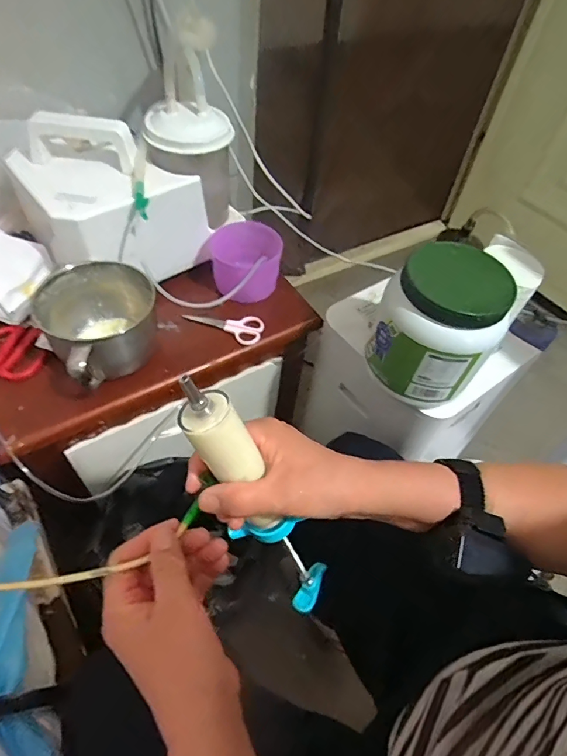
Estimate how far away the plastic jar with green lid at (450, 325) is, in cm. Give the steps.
Opposite edges: (489, 254), (385, 387)
Actual size across the view ~ 19.5 cm
Apparent size = sqrt((489 - 385)**2 + (387 - 254)**2) = 169 px
Focal length ~ 450 px
Distance from the camera = focal length * actual size / apparent size = 450 * 19.5 / 169 = 51.9 cm
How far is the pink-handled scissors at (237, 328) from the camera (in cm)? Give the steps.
Opposite edges: (182, 317), (260, 319)
Actual size across the view ~ 11.6 cm
Apparent size = sqrt((260 - 182)**2 + (319 - 317)**2) = 78 px
Distance from the camera = focal length * actual size / apparent size = 450 * 11.6 / 78 = 66.9 cm
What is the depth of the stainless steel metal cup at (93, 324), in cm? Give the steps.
Opposite edges: (93, 261), (93, 388)
Actual size across the view ~ 16.1 cm
Apparent size = 388 - 261 = 127 px
Distance from the camera = focal length * actual size / apparent size = 450 * 16.1 / 127 = 57.0 cm
